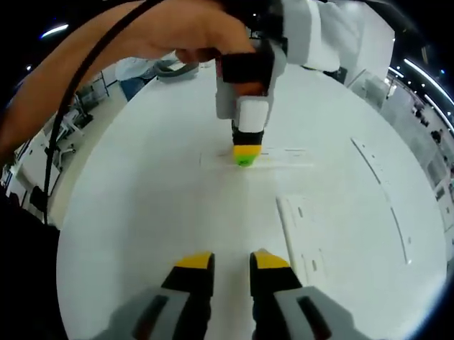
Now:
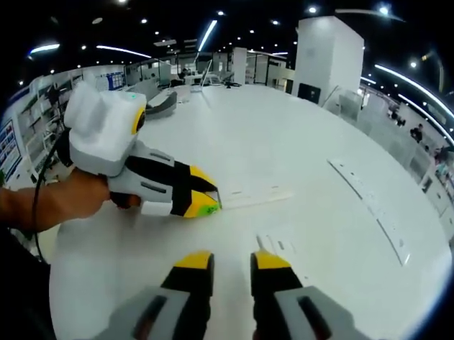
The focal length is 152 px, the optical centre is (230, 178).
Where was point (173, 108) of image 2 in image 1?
[193, 72]
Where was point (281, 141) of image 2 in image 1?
[306, 111]
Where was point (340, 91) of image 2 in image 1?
[367, 76]
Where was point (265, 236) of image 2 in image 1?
[285, 201]
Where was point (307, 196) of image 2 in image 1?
[328, 168]
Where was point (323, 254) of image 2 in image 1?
[338, 229]
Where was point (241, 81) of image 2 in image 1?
hidden
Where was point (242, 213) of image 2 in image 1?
[263, 174]
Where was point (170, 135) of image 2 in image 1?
[192, 96]
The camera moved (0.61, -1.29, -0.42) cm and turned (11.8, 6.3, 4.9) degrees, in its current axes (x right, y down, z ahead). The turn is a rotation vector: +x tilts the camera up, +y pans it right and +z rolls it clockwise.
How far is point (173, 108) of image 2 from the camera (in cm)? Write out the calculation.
Match in image 1: (193, 72)
Lens distortion: too large to triangulate
Estimated depth ≈ 46.8 cm
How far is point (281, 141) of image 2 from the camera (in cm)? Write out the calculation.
Match in image 1: (306, 111)
Lens distortion: too large to triangulate
Estimated depth ≈ 34.9 cm
